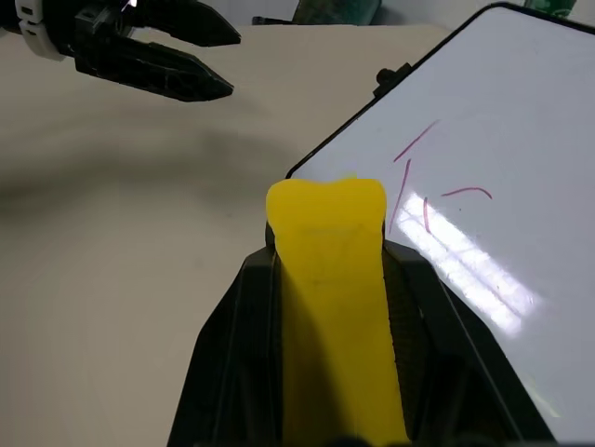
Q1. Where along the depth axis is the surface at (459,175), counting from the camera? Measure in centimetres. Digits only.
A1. 21

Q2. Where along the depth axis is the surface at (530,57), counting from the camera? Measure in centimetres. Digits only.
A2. 22

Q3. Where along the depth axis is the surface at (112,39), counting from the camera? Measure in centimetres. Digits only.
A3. 22

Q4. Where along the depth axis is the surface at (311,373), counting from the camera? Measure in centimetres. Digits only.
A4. 8

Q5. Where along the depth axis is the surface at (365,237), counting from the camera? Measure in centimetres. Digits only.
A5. 9

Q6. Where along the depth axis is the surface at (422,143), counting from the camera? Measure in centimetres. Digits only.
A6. 23

